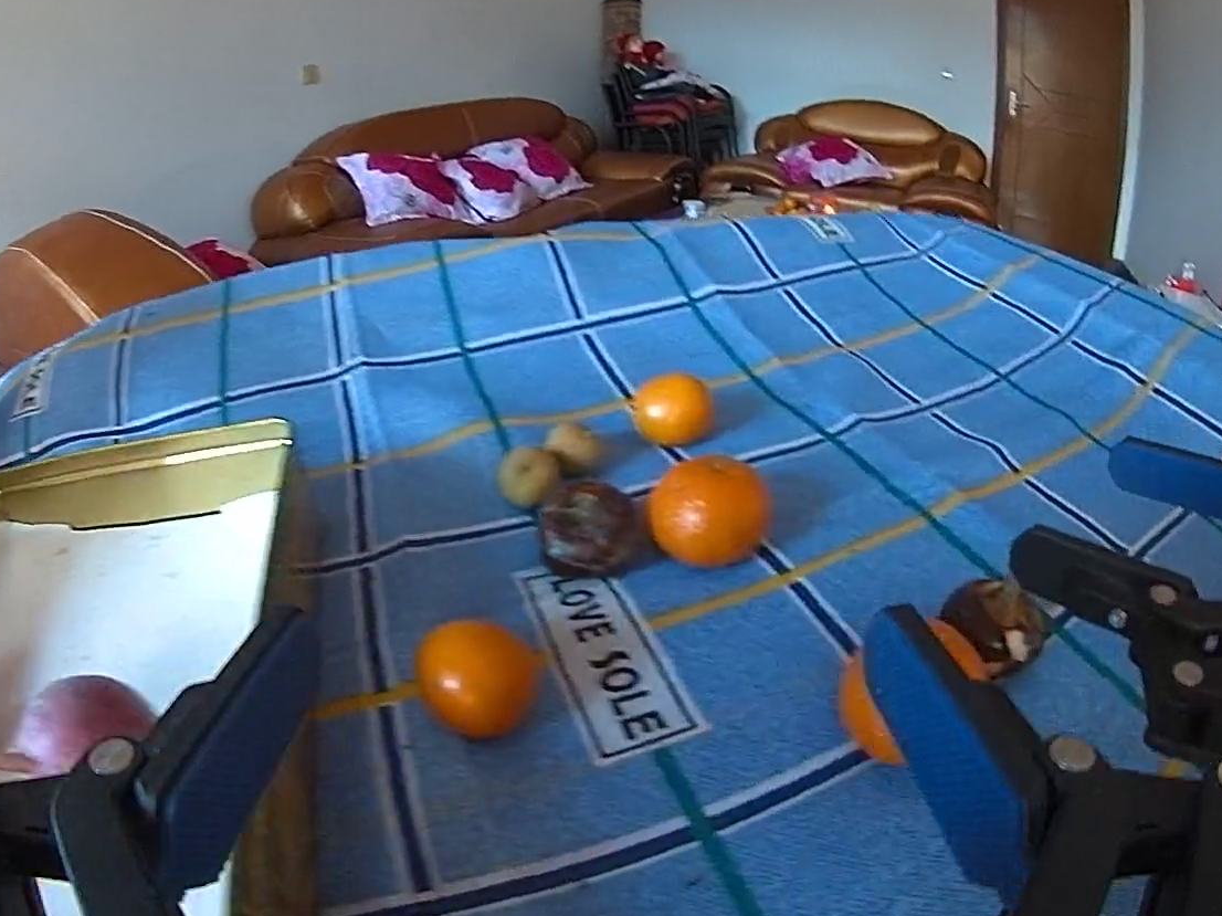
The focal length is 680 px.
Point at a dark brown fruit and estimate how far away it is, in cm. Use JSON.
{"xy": [593, 532], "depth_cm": 25.1}
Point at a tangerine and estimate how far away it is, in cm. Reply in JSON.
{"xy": [709, 506], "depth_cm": 24.7}
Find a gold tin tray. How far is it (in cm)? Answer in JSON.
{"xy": [176, 476], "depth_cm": 27.6}
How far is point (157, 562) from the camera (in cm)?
25.6
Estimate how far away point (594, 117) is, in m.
4.144
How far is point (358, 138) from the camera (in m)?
2.591
